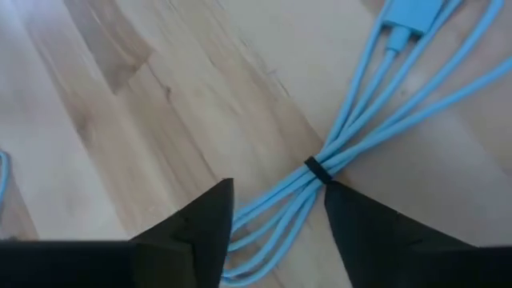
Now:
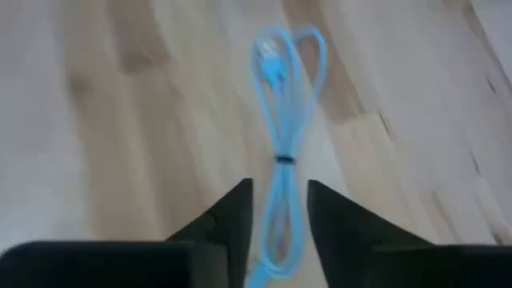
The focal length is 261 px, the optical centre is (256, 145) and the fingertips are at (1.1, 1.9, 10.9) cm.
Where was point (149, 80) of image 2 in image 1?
[138, 89]
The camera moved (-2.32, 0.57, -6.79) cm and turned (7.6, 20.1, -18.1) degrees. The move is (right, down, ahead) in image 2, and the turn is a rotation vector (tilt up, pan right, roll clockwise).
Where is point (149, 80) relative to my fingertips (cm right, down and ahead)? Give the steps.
In image 1: (138, 89)
Lens distortion: small
With the camera's turn undone = (138, 89) rotated by (-7.6, -20.1, 18.1) degrees = (35, 58)
Shift in x = 35 − 149 = -114 px
Pixels from centre = 35 − 256 = -221 px
Depth = (focal length × move right − pixels from centre × move ahead) ÷ shift = (261 × (-2.32) − (-221) × (-6.79)) ÷ (-114) = (-605.52 − 1500.59) ÷ (-114) = -2106.11 ÷ (-114) = 18.5 cm
Right of the camera = (x − centre x) × depth ÷ focal length = (149 − 256) × 18.5 ÷ 261 = -7.6 cm
Down from the camera = (y − centre y) × depth ÷ focal length = (80 − 145) × 18.5 ÷ 261 = -4.6 cm
Offset = (right, down, depth) − fingertips = (-7.6, -4.6, 18.5) − (1.1, 1.9, 10.9) = (-8.7, -6.5, 7.6) cm
Between the fingers? no
